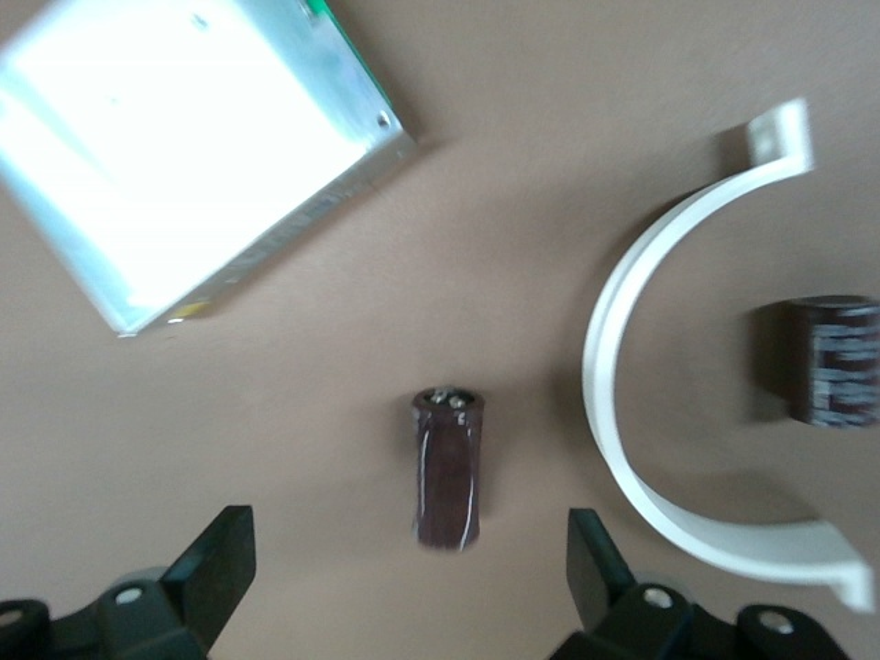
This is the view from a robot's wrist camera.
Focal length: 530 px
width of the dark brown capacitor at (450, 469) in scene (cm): 2.5
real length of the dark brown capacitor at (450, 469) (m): 0.067
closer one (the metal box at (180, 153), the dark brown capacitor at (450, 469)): metal box
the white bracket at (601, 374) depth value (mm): 202
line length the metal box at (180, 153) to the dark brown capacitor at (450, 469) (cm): 15.4
